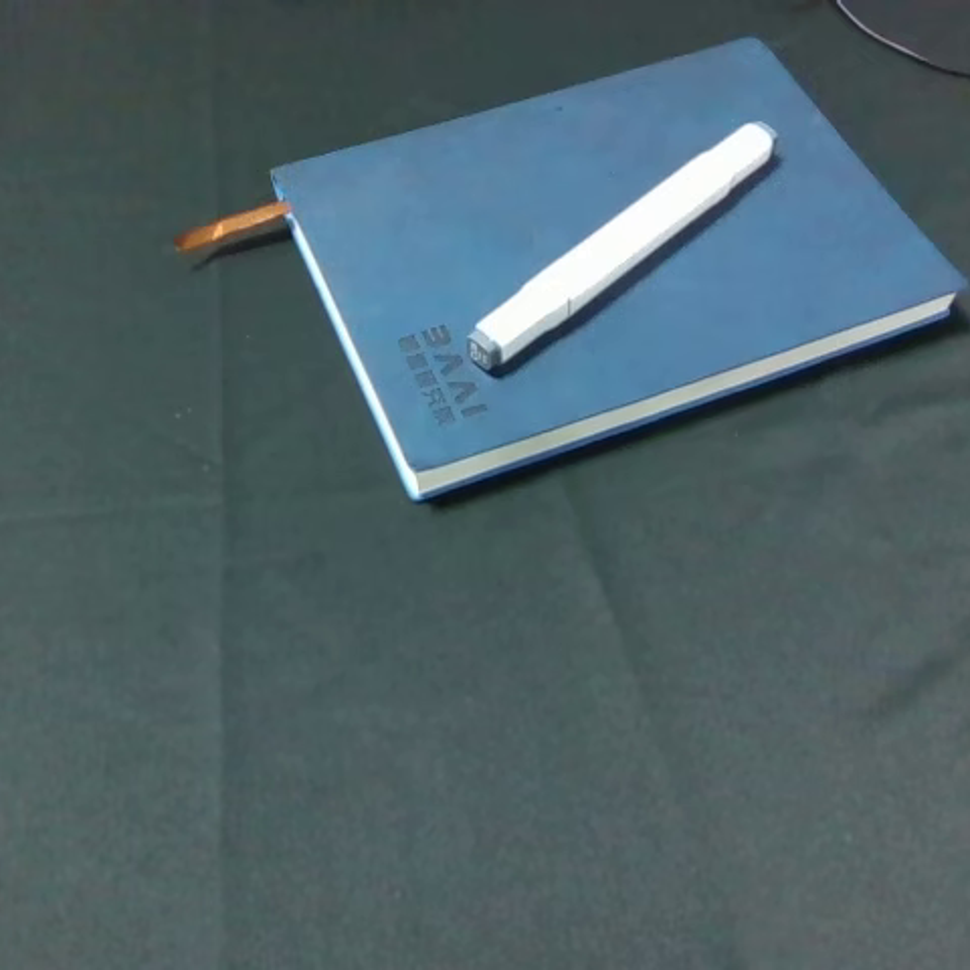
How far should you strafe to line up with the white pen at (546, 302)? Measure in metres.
right 0.033m
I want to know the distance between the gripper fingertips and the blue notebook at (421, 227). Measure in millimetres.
345mm
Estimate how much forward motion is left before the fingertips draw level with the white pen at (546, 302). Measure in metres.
0.298m
